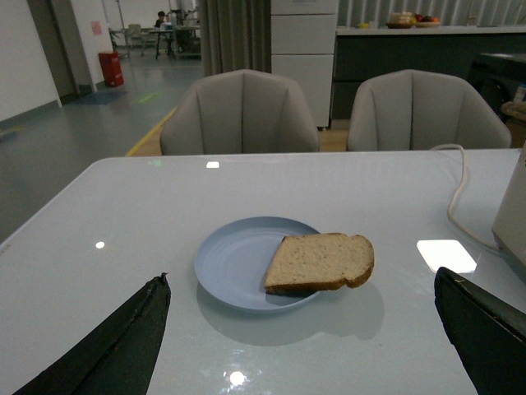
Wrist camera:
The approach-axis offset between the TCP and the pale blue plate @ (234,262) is 29.6 centimeters.
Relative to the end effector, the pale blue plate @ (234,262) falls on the left.
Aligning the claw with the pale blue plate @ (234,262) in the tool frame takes 5.1 centimeters left and 25.0 centimeters down.
